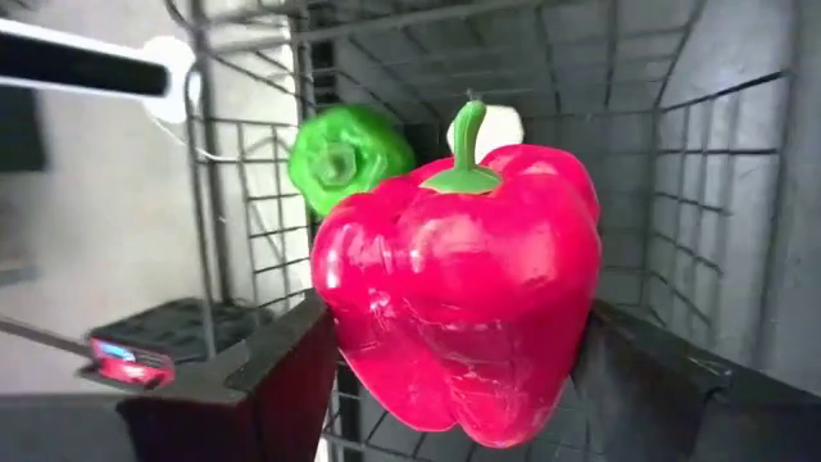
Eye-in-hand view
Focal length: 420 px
1. Sweeping across the picture rightward, which of the garlic or the green pepper at 347,153 gets touched last?
The garlic
2. Which of the red bell pepper at 463,289 or the garlic could a straight wire from the camera reach only using the longer length?
The garlic
3. A curtain drawn sideways across the camera's view hides the garlic sooner than the green pepper at 347,153. Was it drawn from the right or left?
Right
4. If the robot collected items in top-down order as shown in the photo, which of the garlic or the red bell pepper at 463,289 would be collected later?
The red bell pepper
